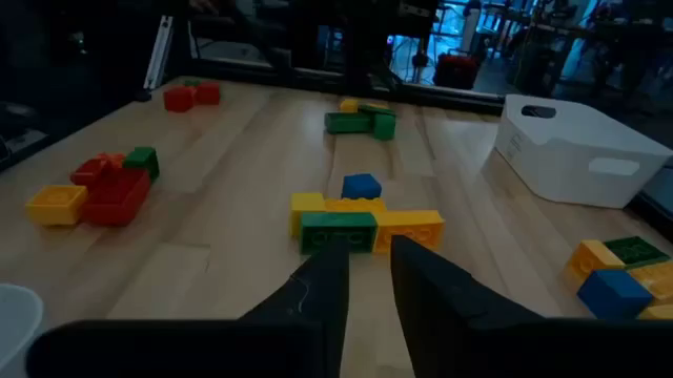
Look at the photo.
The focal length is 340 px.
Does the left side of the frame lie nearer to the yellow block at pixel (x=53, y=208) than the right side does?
yes
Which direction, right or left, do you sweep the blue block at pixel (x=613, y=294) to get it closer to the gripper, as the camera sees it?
left
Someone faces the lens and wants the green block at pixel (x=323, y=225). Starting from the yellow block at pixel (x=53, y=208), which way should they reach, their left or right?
left
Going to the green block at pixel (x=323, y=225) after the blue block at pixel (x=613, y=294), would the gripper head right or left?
left
